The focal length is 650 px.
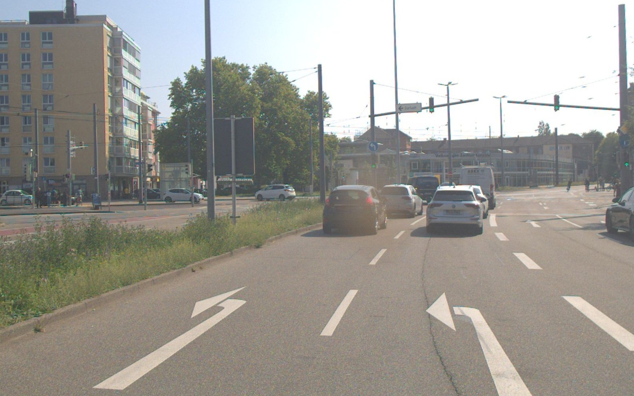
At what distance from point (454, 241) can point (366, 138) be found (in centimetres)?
2121

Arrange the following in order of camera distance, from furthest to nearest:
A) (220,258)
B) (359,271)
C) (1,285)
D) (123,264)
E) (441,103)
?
(441,103)
(220,258)
(359,271)
(123,264)
(1,285)

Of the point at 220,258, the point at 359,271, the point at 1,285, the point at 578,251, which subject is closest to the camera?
the point at 1,285

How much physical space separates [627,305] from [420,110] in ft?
97.5

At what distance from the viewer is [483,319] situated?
7.51 meters

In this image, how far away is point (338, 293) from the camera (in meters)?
9.15

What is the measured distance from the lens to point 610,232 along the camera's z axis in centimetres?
1999

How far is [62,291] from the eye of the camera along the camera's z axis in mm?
7622

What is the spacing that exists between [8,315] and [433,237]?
13.6m

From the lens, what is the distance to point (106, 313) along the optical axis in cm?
767

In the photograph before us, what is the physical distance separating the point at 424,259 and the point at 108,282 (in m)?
6.70

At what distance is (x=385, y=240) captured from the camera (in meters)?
17.3

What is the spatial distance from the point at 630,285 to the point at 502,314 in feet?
11.2

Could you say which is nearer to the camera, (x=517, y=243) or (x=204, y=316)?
(x=204, y=316)

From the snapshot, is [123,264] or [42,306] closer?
[42,306]

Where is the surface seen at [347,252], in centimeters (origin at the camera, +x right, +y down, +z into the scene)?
(68, 115, 1447)

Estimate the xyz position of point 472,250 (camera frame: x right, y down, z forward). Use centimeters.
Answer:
(356, 114, 1490)

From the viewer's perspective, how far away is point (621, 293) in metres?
9.28

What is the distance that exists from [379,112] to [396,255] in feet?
80.8

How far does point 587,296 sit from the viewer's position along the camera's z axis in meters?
9.11

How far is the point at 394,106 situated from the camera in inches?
1468

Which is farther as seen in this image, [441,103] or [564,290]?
[441,103]

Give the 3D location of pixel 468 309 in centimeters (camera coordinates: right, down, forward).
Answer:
(187, 131, 809)
